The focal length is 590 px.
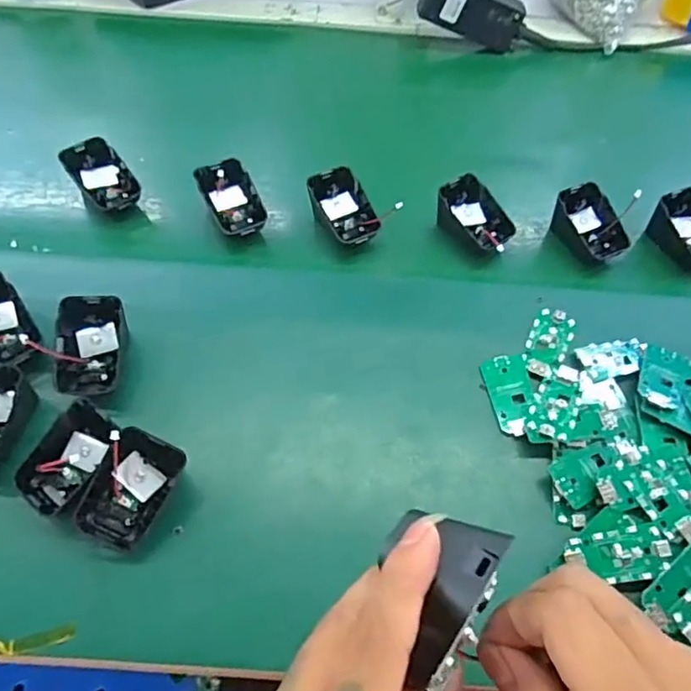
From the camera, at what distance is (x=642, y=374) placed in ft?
1.398

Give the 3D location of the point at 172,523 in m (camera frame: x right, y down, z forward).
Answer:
(-0.110, 0.114, 0.374)

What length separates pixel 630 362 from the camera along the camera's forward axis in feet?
1.427

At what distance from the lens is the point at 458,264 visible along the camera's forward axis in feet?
1.710

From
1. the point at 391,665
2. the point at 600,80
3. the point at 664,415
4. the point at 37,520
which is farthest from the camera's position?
the point at 600,80

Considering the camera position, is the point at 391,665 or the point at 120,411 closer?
the point at 391,665

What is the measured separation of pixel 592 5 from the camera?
71.7 centimetres

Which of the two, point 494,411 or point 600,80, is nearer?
point 494,411

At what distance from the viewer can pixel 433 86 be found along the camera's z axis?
0.770m

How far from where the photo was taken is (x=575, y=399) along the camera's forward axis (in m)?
0.417

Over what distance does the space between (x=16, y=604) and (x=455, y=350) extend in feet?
1.100

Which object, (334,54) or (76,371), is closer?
(76,371)

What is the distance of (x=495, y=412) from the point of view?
0.422 metres

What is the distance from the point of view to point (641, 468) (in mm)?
377

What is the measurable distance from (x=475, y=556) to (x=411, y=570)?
27 mm

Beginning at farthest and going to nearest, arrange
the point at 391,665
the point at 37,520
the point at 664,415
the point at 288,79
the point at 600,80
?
the point at 288,79
the point at 600,80
the point at 664,415
the point at 37,520
the point at 391,665

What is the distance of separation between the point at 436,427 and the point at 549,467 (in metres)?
0.081

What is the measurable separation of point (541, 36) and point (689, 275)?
0.375m

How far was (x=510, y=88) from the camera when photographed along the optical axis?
75.8cm

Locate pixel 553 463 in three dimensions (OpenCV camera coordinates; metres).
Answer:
(0.141, 0.080, 0.392)

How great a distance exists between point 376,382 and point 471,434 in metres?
0.081

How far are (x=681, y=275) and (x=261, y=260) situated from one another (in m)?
0.378

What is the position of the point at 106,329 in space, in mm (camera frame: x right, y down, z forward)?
(-172, -11, 431)
